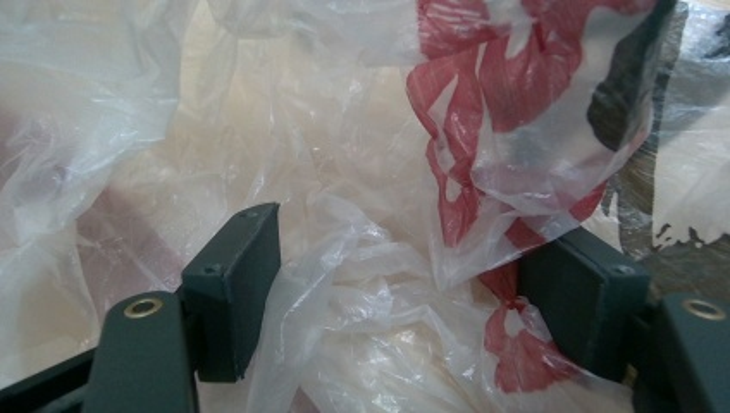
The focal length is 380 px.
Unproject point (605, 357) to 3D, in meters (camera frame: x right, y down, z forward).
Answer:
(0.046, 0.029, 0.071)

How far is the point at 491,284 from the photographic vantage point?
9.5cm

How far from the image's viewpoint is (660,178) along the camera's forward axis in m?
0.128

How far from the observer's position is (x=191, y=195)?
0.140m

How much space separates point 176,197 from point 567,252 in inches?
5.07

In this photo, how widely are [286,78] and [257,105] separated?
18mm

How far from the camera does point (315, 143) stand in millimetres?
141

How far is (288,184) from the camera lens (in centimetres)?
13.5

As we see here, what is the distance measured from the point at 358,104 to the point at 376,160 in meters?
0.027

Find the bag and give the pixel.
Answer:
(345,329)

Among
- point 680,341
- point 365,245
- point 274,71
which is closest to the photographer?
point 680,341

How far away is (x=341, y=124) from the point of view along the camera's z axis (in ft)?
0.462

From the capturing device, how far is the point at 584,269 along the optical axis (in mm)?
71

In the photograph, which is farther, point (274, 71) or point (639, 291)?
point (274, 71)

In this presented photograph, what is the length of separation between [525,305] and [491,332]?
1.1cm

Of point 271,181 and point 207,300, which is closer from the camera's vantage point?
point 207,300

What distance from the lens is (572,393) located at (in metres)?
0.079

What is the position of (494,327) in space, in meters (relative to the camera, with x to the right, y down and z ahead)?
(0.032, 0.030, 0.092)
